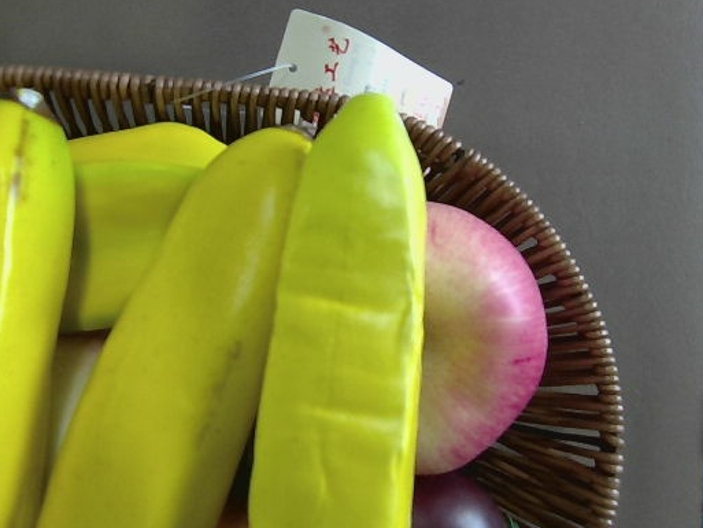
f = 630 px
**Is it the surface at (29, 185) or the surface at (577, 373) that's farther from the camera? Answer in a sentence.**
The surface at (577, 373) lies farther out.

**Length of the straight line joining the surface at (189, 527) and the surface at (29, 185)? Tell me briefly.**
Roughly 8.9 cm.

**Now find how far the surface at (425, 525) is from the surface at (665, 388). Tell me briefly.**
Roughly 12.5 cm.

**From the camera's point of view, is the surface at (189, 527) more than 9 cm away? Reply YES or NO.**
YES

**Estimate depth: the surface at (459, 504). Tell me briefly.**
Close to 19.6 cm.

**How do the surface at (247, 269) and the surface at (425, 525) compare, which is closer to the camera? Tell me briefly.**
The surface at (247, 269), I think.

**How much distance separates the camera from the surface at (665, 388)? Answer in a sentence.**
The surface at (665, 388) sits about 25.5 cm away.

